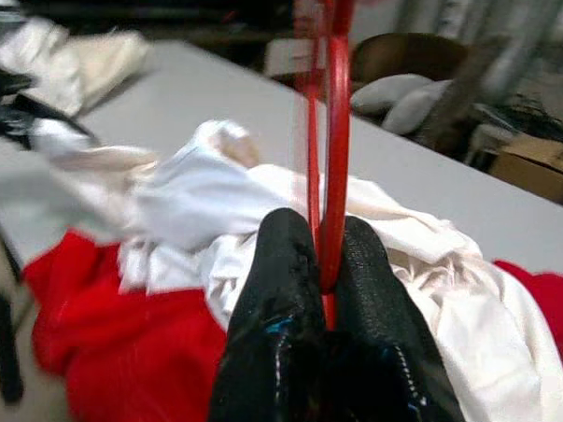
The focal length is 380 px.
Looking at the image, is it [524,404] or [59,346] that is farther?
[59,346]

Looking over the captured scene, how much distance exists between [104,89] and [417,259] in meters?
0.698

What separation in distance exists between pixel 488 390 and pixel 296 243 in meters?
0.176

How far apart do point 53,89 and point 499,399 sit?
0.777 metres

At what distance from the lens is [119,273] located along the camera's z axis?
14.43 inches

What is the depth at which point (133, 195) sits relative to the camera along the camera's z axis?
362 mm

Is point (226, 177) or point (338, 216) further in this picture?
point (226, 177)

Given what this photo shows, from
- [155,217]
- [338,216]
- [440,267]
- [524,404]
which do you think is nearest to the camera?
[338,216]

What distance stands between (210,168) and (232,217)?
5.0 centimetres

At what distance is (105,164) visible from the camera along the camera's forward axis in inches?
13.69

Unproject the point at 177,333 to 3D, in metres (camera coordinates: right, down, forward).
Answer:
(-0.072, 0.086, 0.263)

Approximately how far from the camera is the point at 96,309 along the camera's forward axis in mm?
321

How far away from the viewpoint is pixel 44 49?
27.55 inches

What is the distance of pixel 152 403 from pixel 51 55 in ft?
2.284

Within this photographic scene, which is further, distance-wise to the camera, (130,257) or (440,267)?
(130,257)

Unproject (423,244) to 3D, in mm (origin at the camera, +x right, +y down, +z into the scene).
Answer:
(98, 23, 260)

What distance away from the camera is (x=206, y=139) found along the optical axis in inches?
12.85

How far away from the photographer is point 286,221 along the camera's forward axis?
7.8 centimetres

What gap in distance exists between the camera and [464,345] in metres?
0.205

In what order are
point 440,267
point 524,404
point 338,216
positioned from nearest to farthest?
point 338,216, point 524,404, point 440,267

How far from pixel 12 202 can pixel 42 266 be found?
0.500ft

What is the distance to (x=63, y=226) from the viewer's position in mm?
440

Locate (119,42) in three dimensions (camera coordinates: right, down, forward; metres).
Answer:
(-0.362, -0.376, 0.847)
